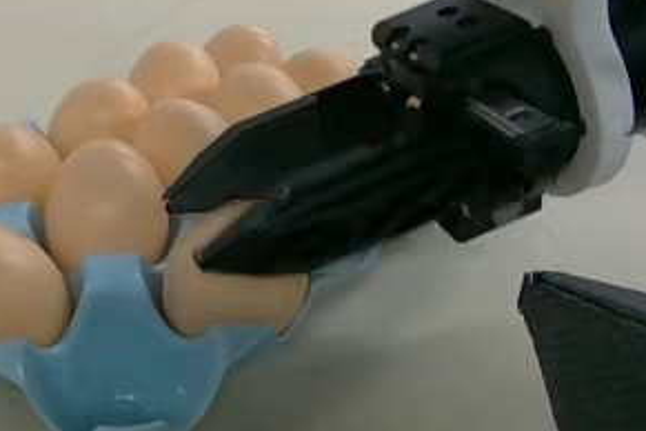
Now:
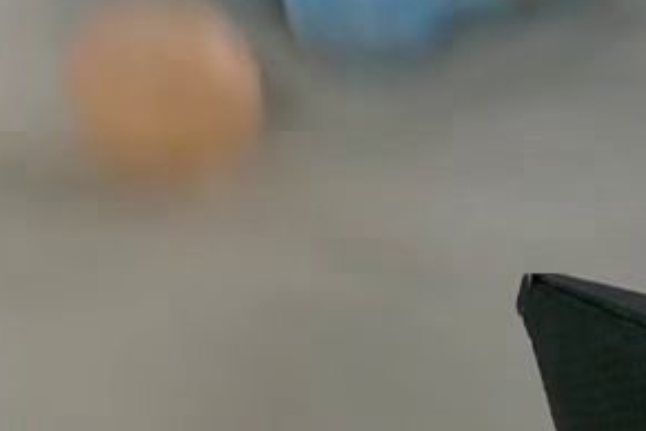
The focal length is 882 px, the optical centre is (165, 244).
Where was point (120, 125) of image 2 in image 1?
out of view
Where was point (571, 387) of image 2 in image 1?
on the gripper
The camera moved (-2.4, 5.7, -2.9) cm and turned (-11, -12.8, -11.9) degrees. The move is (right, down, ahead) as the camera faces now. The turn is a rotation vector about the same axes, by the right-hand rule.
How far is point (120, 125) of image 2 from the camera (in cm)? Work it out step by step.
Match in image 1: out of view, so can't triangulate
Depth ≈ 20.4 cm
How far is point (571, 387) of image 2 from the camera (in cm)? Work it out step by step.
Match in image 1: it moves with the camera, so can't triangulate
Depth ≈ 9.2 cm
